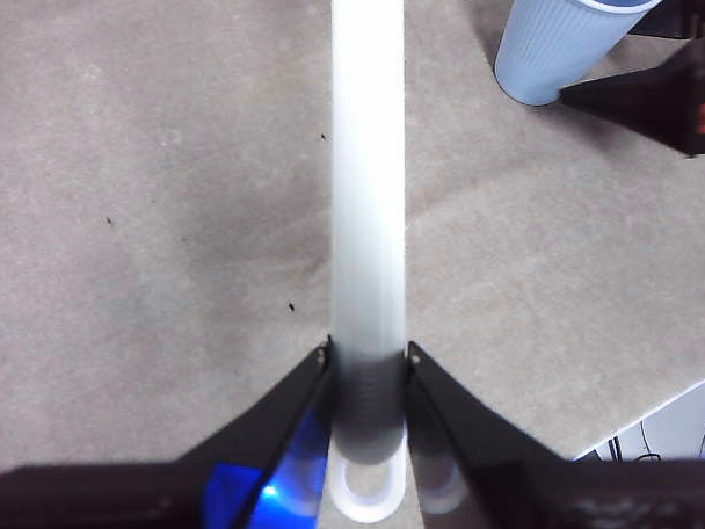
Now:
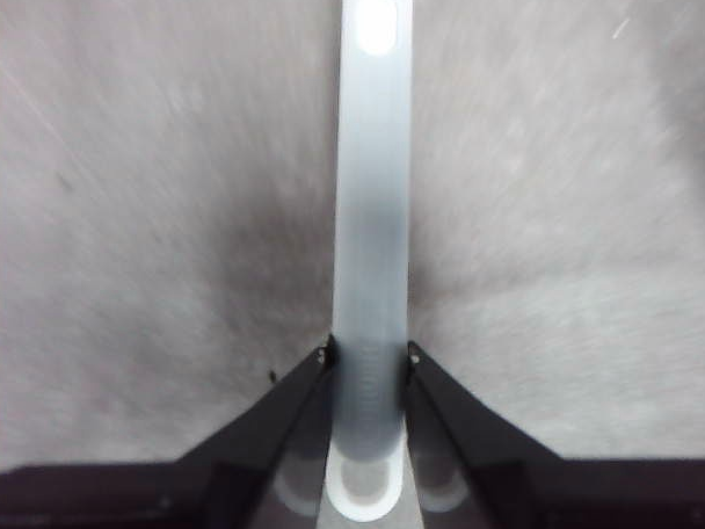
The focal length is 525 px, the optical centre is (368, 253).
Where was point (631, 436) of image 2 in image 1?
[530, 278]
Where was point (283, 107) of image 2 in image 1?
[238, 125]
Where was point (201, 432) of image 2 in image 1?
[254, 351]
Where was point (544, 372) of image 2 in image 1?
[465, 254]
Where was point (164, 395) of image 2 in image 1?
[222, 336]
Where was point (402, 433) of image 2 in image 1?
moved
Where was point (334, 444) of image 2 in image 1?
moved
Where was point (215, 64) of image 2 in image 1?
[179, 108]
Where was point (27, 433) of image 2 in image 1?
[143, 383]
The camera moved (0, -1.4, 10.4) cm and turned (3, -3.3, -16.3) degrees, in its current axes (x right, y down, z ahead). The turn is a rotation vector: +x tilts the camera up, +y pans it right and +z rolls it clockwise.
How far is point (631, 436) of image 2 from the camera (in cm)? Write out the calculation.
In image 1: (530, 278)
Lens distortion: small
Corrected for the turn = (530, 278) rotated by (-3, 3.3, 16.3) degrees = (547, 356)
Parallax in x = 547 − 631 = -84 px
Pixels from centre = 547 − 368 = 179 px
Depth = (focal length × move right − pixels from centre × move ahead) / parallax = (525 × 0 − 179 × 10.4) / (-84) = (0 − 1861.6) / (-84) = -1861.6 / (-84) = 22.2 cm
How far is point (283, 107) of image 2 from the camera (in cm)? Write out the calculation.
In image 1: (238, 125)
Lens distortion: small
Corrected for the turn = (238, 125) rotated by (-3, 3.3, 16.3) degrees = (307, 128)
Parallax in x = 307 − 283 = 24 px
Pixels from centre = 307 − 368 = -61 px
Depth = (focal length × move right − pixels from centre × move ahead) / parallax = (525 × 0 − (-61) × 10.4) / 24 = (0 − (-634.4)) / 24 = 634.4 / 24 = 26.4 cm
